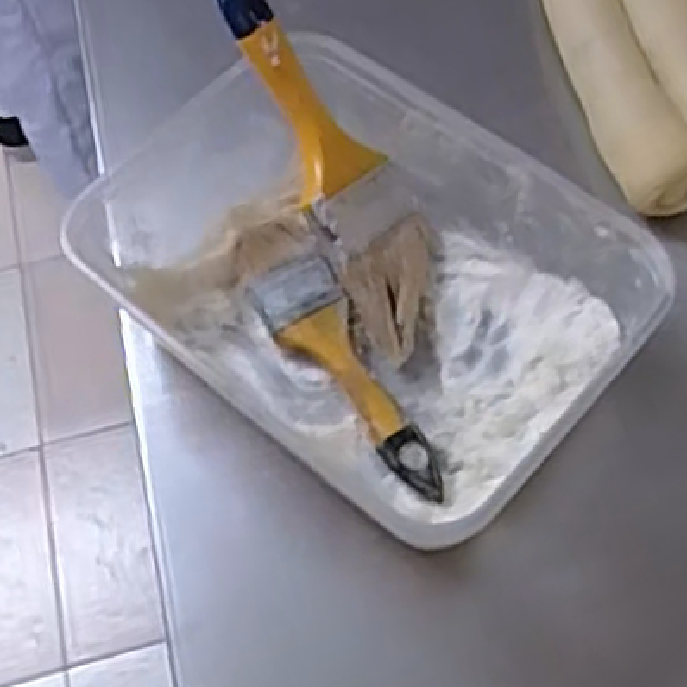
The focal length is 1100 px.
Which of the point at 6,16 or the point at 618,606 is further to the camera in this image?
the point at 6,16

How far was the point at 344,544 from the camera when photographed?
1.812ft

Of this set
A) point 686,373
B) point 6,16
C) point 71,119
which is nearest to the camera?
point 686,373

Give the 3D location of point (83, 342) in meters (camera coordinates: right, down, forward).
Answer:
(-0.357, -0.002, 1.527)

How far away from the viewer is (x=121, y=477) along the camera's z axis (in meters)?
1.51

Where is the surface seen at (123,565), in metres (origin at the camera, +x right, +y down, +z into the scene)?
(-0.287, 0.288, 1.472)

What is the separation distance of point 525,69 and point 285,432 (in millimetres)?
282

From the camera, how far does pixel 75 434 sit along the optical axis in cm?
152.7

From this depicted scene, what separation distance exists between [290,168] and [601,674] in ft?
1.07

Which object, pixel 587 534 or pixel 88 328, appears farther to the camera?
pixel 88 328

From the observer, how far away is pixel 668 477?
0.54m

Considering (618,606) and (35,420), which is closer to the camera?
(618,606)

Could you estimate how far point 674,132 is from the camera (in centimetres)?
63.8

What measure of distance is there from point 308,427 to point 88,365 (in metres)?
1.00

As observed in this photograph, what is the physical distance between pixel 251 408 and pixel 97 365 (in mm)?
978

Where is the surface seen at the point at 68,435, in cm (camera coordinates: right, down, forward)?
(-37.6, 12.5, 152.9)

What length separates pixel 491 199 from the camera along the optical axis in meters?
0.60

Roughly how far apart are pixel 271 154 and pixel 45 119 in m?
0.76

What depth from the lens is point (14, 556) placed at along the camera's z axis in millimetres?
1495

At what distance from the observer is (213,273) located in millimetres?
619

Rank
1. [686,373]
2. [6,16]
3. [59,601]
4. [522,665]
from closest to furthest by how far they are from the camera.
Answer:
1. [522,665]
2. [686,373]
3. [6,16]
4. [59,601]

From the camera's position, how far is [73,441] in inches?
60.07

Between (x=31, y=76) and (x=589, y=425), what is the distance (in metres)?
0.93
